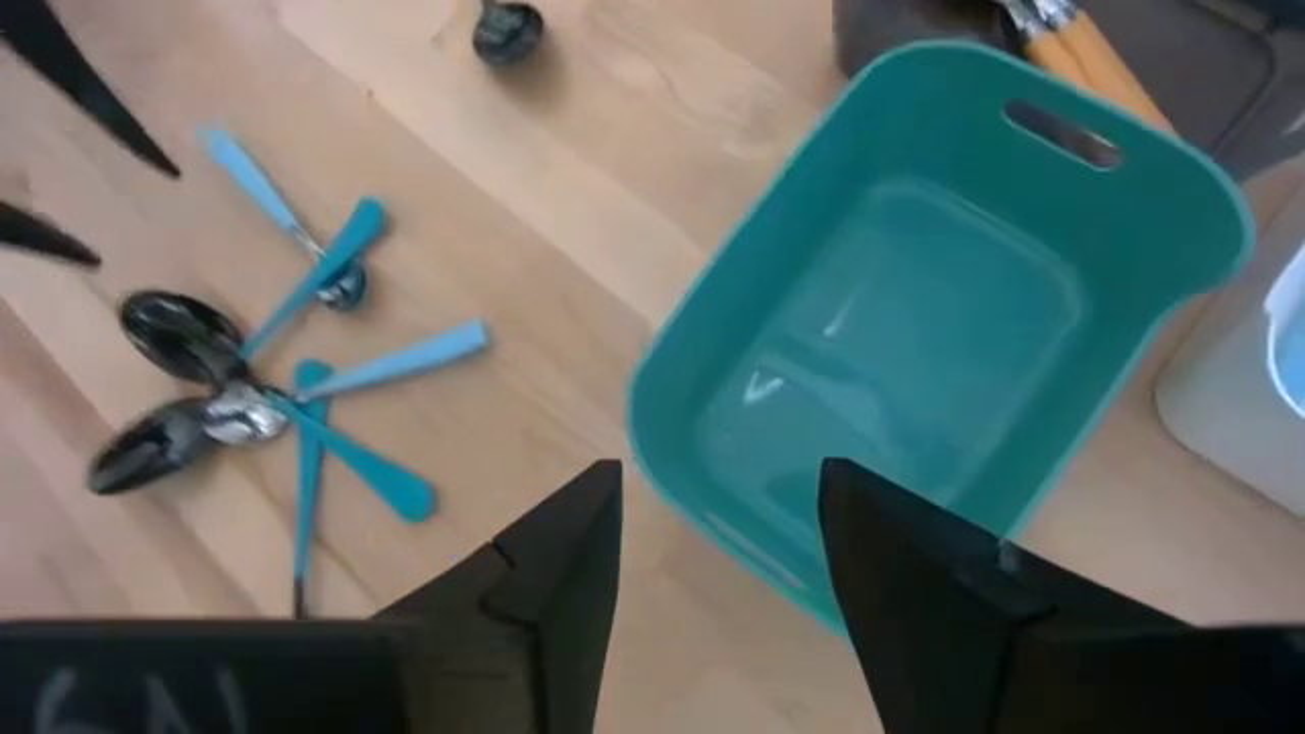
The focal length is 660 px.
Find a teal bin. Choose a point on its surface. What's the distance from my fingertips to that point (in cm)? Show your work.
Where the fingertips would meet: at (720, 484), depth ≈ 10.9 cm
Teal bin: at (930, 298), depth ≈ 30.4 cm
Ahead = object depth − fingertip depth = 30.4 − 10.9 = 19.5 cm
Right of the fingertips ≈ 11.6 cm
Down from the fingertips ≈ -5.2 cm
Total distance = √(ahead² + right² + down²) = √(19.5² + 11.6² + (-5.2)²) = 23.3 cm
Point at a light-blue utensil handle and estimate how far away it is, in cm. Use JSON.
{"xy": [459, 343], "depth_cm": 33.1}
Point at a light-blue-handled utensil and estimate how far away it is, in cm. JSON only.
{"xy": [341, 292], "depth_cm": 34.7}
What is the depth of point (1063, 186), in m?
0.269
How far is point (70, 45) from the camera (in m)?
0.192
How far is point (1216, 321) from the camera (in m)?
0.255
